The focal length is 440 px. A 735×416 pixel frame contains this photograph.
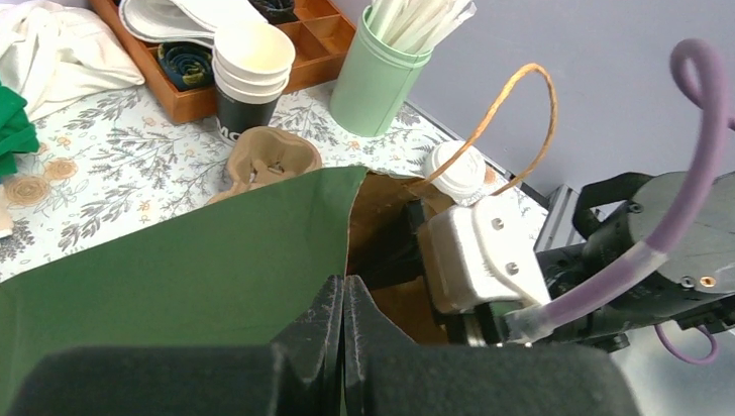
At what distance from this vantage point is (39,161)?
471 mm

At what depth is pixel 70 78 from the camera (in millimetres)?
512

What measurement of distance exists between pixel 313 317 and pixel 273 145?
1.551 feet

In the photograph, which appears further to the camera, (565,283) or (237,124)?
(237,124)

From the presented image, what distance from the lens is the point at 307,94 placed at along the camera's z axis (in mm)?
682

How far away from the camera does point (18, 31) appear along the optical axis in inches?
19.60

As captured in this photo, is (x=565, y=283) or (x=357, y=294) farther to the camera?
(x=565, y=283)

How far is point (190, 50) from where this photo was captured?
1.871ft

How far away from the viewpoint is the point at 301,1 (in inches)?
30.25

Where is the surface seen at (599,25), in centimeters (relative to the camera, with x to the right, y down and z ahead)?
(32.1, -25.3, 61.8)

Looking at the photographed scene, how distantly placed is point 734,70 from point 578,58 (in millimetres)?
185

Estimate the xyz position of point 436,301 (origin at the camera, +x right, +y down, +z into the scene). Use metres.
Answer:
(0.029, 0.040, 0.186)

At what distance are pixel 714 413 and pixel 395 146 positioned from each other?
0.595 meters

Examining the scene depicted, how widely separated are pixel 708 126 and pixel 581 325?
0.140 meters

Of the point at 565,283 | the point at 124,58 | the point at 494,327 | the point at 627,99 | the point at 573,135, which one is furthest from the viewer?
the point at 573,135

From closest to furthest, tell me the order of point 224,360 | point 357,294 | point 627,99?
point 224,360
point 357,294
point 627,99

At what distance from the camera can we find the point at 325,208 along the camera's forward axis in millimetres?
154

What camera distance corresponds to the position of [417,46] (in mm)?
583

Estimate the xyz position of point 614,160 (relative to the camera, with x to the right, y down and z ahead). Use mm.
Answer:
(402, -78, 721)

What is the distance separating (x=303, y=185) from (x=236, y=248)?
38mm

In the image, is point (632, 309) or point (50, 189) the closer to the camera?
point (632, 309)

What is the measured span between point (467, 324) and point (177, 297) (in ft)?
0.428

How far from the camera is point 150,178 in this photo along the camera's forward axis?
509mm
